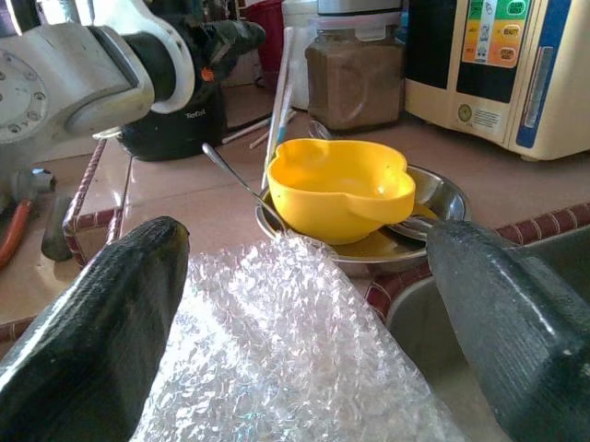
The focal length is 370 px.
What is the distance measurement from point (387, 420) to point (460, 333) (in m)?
0.071

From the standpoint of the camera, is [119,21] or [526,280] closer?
[526,280]

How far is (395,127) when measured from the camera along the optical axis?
514 millimetres

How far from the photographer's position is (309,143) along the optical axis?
32.7 cm

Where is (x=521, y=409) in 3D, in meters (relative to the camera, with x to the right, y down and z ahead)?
(0.040, 0.034, 0.064)

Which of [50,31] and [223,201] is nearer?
[50,31]

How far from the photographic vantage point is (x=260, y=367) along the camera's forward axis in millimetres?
161

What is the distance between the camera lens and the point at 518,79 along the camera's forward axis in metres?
0.341

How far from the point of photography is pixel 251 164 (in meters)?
0.458

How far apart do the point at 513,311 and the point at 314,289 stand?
5.10 inches

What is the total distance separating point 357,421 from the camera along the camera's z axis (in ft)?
0.439

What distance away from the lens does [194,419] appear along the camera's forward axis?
14.8cm

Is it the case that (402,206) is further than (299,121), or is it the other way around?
(299,121)

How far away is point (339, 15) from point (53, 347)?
51.3cm

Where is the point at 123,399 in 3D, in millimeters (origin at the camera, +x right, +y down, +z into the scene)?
(-29, 31, 62)

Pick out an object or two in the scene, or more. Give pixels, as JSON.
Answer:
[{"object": "bowl", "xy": [336, 189]}]

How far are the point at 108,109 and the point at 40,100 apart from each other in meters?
0.034

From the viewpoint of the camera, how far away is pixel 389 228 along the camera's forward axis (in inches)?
11.79
